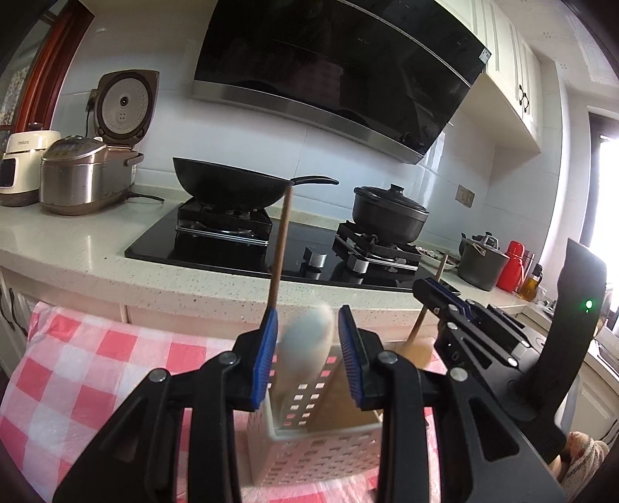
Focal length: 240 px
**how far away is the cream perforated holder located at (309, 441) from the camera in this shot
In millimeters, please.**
106

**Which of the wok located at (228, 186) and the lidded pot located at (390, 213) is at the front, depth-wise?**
wok

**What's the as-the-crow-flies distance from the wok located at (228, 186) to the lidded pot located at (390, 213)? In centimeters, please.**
40.6

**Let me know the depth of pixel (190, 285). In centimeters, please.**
29.8

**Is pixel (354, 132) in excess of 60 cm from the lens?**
Yes.

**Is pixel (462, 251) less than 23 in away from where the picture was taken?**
No.

